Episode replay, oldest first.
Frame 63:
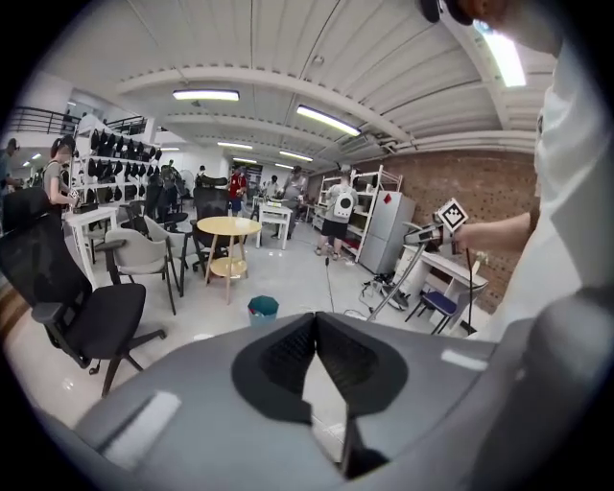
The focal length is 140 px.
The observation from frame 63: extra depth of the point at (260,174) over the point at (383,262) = 3.09 m
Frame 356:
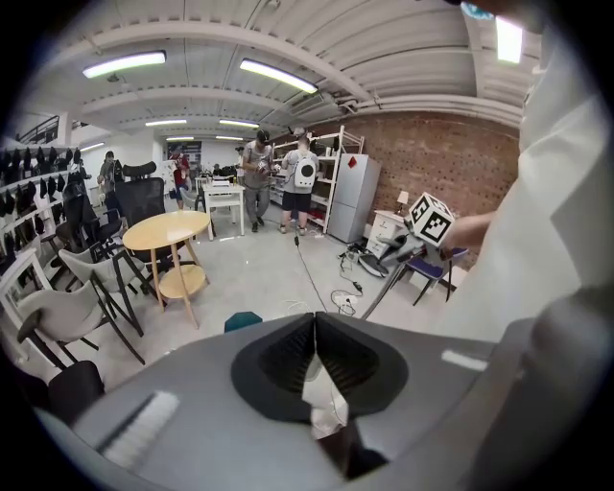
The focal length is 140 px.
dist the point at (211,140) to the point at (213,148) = 0.33 m
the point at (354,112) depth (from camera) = 2.08 m
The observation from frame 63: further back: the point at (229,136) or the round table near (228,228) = The point at (229,136)
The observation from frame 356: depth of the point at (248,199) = 2.31 m
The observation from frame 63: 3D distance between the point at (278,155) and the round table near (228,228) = 5.45 m
